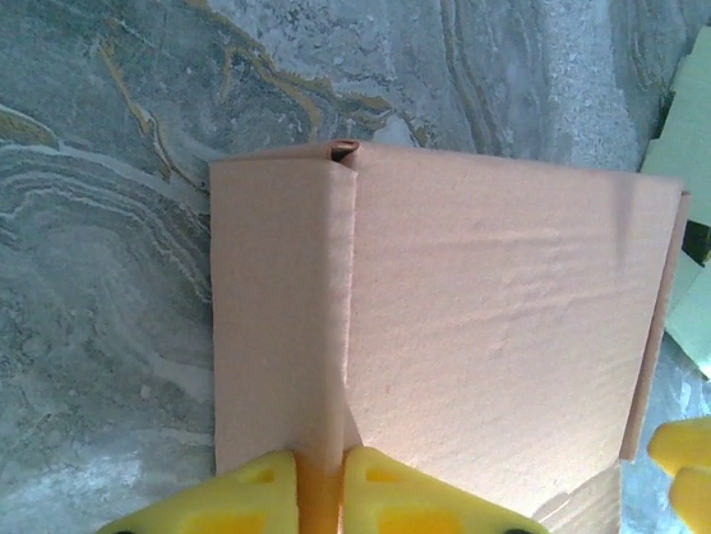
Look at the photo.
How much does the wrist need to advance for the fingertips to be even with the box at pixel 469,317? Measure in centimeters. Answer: around 2.6cm
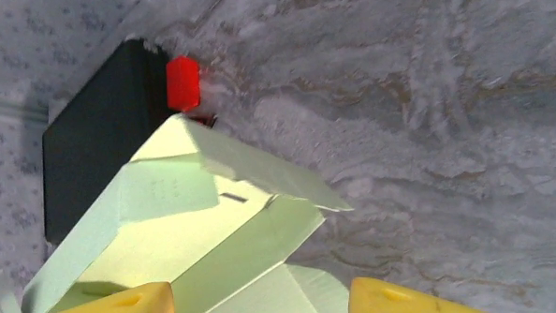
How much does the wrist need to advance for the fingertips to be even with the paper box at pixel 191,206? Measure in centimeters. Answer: around 7.0cm
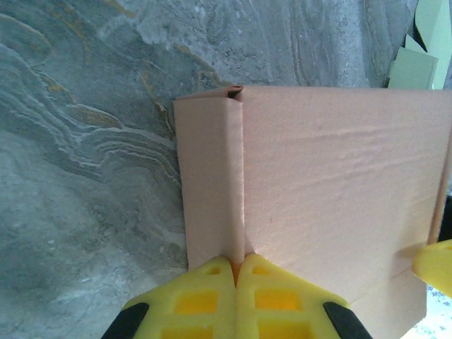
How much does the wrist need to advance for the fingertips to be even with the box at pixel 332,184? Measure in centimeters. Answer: around 3.1cm
